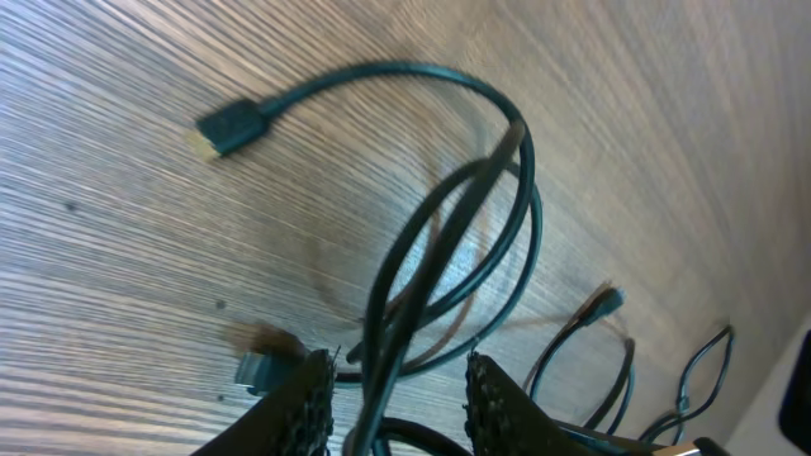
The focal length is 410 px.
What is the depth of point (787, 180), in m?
0.459
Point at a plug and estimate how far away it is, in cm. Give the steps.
Position in the image: (232, 127)
Opposite edges: (193, 146), (260, 113)
Apparent size = √((260 - 193)² + (146 - 113)²) = 75 px
Physical size ≈ 2.7 cm
Depth = focal length · physical size / apparent size = 410 · 2.7 / 75 = 14.8 cm
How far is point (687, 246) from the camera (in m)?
0.383
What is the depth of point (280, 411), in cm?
6.5
